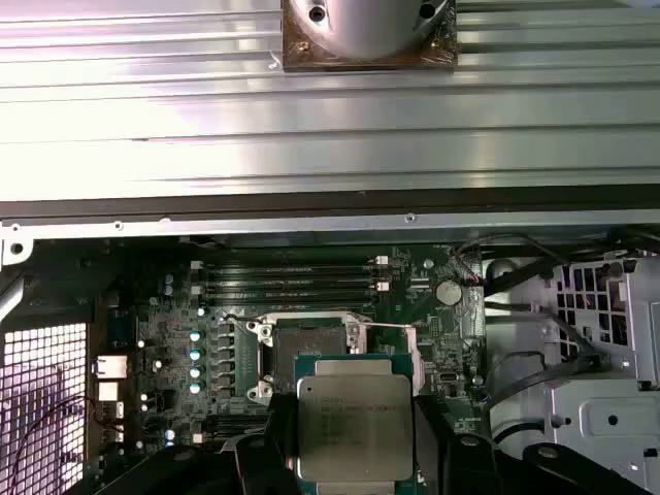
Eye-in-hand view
estimated depth of the spot at pixel x=291, y=135:
37 centimetres
lens-to-spot at pixel x=278, y=45 distance:
38 centimetres
distance between the spot at pixel x=278, y=45 and the spot at pixel x=502, y=215:
29 centimetres
the spot at pixel x=502, y=215 observed depth:
19 centimetres
the spot at pixel x=156, y=97 depth from viewpoint:
37 centimetres
the spot at pixel x=137, y=479 depth (from camera):
8 centimetres
larger camera distance the spot at pixel x=623, y=33 or the spot at pixel x=630, y=288:
The spot at pixel x=623, y=33
3D dist the spot at pixel x=156, y=97 to the spot at pixel x=137, y=479:
37 centimetres
